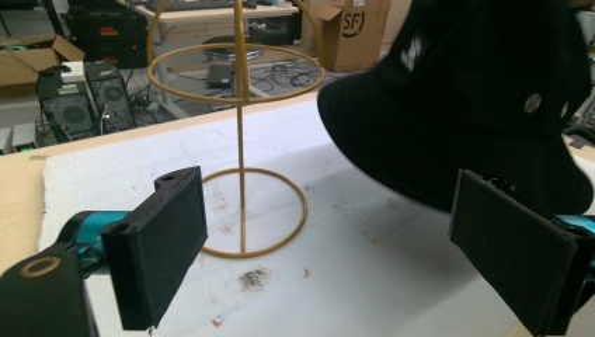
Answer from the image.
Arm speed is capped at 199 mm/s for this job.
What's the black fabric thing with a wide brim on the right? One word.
Hat
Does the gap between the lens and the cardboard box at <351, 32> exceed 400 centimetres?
no
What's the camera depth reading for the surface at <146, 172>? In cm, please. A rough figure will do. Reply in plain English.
43 centimetres from the camera.
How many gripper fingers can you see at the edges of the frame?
There are two gripper fingers in view.
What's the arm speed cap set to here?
The arm speed cap is 199 mm/s.
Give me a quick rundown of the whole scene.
A gold wire stand sits on a white work surface with some dark smudges, and a black bucket hat is off to the right. The gripper's dark pads show at the lower left and right. Behind the table there are cardboard boxes, loose cables and some black equipment on the floor.
